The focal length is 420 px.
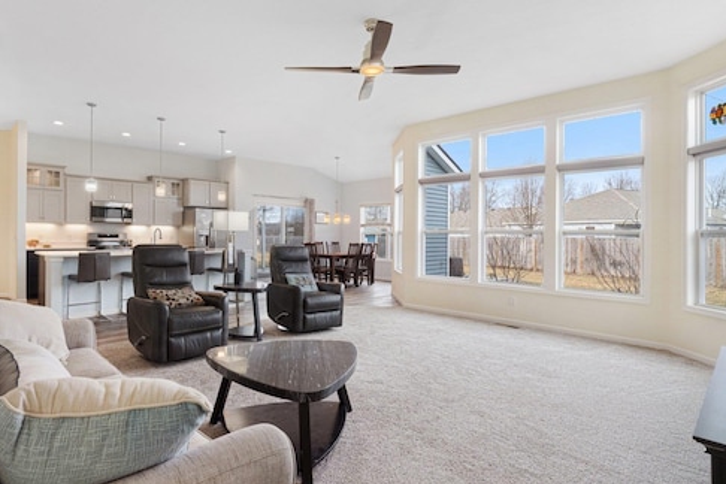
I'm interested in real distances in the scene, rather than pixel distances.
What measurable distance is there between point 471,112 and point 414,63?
1930 mm

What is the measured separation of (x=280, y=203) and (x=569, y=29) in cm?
726

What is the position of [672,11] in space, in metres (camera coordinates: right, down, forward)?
(2.33, -1.76, 3.41)

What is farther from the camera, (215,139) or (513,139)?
(215,139)

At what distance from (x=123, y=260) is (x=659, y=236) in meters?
6.62

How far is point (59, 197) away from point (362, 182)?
273 inches

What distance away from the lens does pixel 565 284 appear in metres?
5.31

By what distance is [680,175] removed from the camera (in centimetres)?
448

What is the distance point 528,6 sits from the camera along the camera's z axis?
3.21m

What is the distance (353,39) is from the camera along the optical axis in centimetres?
367

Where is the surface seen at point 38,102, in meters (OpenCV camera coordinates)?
(-4.27, -1.83, 5.05)

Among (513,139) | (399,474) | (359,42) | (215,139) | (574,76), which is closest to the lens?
(399,474)

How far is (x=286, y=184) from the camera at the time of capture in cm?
986

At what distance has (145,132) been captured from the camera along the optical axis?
6.70 meters

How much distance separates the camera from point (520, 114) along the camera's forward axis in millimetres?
5480

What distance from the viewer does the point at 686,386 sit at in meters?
3.55

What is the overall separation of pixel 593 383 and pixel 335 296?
2.72m

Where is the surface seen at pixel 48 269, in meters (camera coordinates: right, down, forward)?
(-3.96, 0.34, 4.88)

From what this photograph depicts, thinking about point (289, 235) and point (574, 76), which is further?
point (289, 235)

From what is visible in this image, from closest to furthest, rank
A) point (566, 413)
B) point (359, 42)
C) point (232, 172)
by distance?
point (566, 413) < point (359, 42) < point (232, 172)

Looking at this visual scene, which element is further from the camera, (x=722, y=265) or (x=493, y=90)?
(x=493, y=90)

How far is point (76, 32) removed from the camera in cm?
331

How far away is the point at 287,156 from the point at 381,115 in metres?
3.54
